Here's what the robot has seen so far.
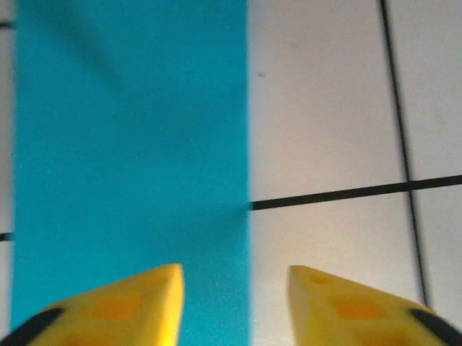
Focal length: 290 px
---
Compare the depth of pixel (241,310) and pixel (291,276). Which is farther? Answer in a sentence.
It's pixel (241,310).
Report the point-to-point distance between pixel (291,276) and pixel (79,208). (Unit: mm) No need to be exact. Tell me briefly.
Approximately 100 millimetres.
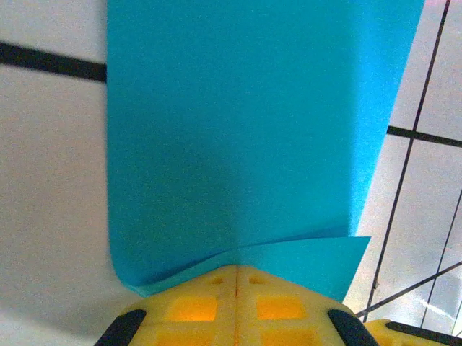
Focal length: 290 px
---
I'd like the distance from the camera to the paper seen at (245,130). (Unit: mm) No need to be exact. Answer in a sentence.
It's roughly 82 millimetres from the lens.
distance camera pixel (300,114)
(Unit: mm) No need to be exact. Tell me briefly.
93 millimetres, roughly.
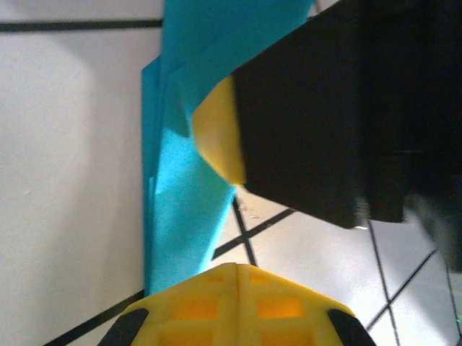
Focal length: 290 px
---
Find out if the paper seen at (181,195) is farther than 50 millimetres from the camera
Yes
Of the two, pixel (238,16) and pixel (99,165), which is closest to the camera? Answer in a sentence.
That's pixel (99,165).
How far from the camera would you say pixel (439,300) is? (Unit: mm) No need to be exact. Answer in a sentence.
The camera is 251 millimetres from pixel (439,300).
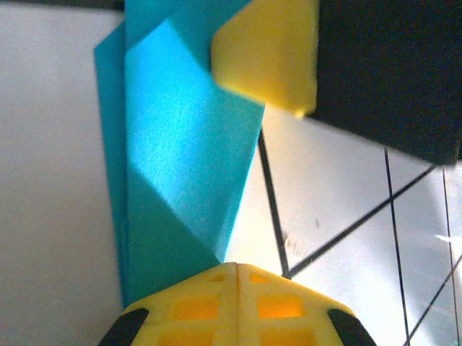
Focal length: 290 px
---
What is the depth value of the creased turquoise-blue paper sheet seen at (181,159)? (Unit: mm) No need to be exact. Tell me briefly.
Approximately 85 millimetres.
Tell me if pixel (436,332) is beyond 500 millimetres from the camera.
No
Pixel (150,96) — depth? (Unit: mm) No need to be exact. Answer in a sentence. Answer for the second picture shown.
It's about 65 millimetres away.
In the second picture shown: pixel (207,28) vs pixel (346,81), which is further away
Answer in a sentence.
It's pixel (346,81).
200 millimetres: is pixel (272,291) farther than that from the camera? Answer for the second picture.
No
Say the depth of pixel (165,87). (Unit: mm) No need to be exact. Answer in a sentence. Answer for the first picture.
I'd say 128 millimetres.
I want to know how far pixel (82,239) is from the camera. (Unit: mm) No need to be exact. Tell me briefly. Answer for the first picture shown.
131 millimetres from the camera.
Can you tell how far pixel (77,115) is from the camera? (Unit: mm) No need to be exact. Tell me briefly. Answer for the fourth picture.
69 millimetres from the camera.
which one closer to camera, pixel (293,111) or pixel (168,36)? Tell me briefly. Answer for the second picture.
Going with pixel (168,36).
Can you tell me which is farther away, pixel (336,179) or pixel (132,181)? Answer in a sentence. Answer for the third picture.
The more distant is pixel (132,181).
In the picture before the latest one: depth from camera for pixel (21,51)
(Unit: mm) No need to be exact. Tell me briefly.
90 millimetres from the camera.
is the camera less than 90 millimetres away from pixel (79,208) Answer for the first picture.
No
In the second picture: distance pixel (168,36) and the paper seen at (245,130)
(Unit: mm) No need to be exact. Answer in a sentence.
That's roughly 32 millimetres.
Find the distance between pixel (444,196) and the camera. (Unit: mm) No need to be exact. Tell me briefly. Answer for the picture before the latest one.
Looks like 61 millimetres.
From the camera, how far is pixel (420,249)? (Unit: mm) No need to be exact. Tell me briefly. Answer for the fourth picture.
Depth: 205 millimetres.
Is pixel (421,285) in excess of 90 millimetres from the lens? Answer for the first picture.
Yes
